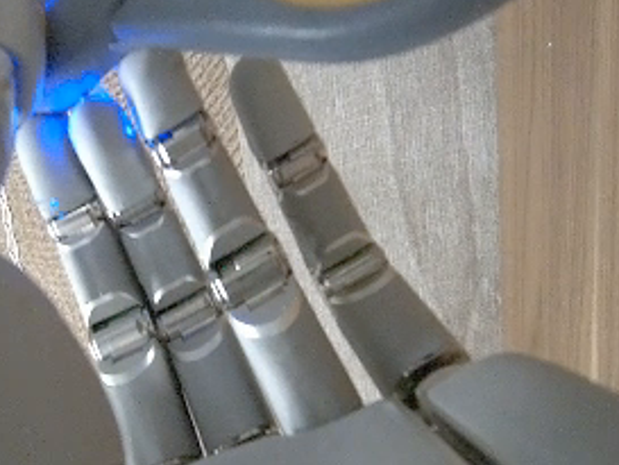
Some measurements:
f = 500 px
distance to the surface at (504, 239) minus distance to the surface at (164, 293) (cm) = 39.7
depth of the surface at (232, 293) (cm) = 11.1
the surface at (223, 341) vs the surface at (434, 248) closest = surface at (223, 341)
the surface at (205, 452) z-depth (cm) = 10.8
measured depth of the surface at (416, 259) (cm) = 52.5
